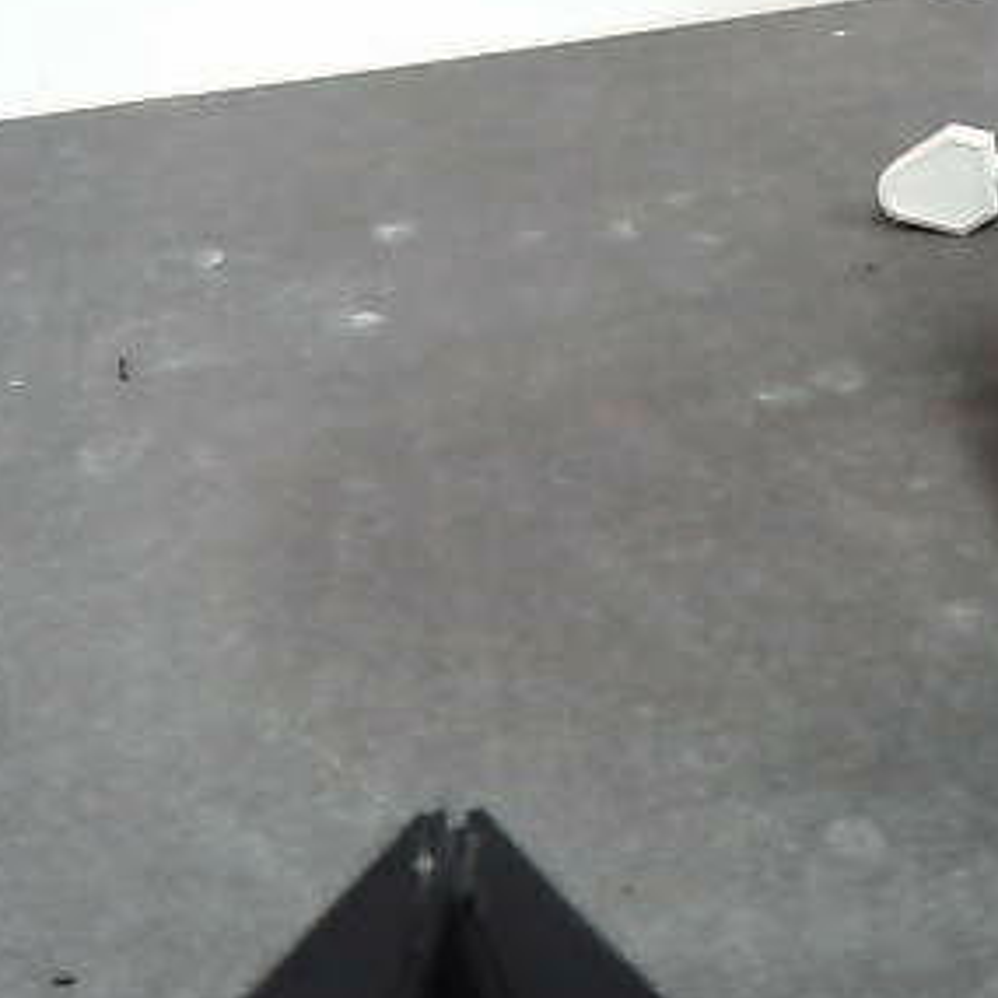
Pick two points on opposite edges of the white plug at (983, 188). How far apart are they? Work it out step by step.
Physical size ≈ 3.0 cm
Opposite edges: (979, 129), (987, 226)
Size in pixels = √((987 - 979)² + (226 - 129)²) = 97 px
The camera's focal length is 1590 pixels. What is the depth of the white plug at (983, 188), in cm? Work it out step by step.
Depth = focal length · physical size / size in pixels = 1590 · 3.0 / 97 = 49.2 cm
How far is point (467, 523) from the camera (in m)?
0.394
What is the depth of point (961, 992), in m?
0.261
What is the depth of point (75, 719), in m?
0.343
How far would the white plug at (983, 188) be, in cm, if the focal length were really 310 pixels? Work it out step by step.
Depth = focal length · physical size / size in pixels = 310 · 3.0 / 97 = 9.6 cm
